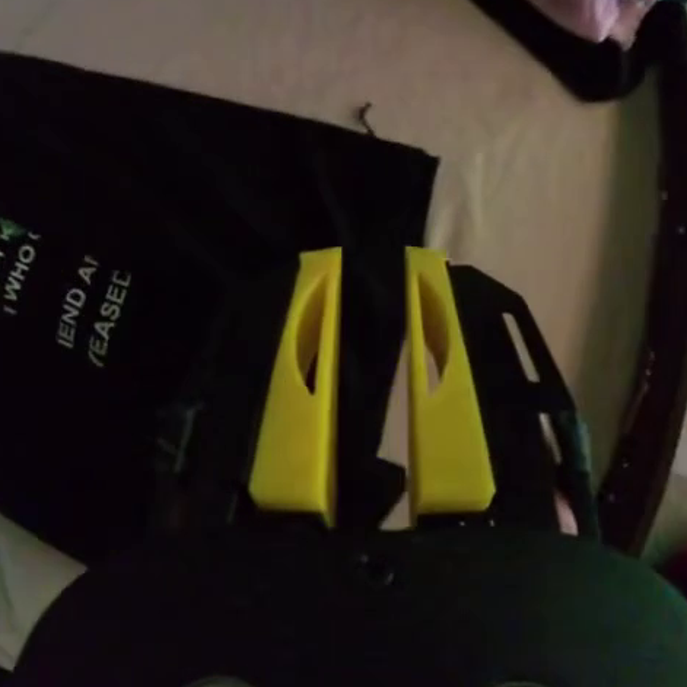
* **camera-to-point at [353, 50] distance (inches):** 9.4
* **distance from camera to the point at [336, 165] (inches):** 9.2
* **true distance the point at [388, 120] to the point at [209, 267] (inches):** 5.9
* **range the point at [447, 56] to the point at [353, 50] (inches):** 2.8
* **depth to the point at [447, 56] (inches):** 9.6
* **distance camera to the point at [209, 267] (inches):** 9.0
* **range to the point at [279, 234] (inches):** 9.1
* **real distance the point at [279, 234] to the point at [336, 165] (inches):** 2.2
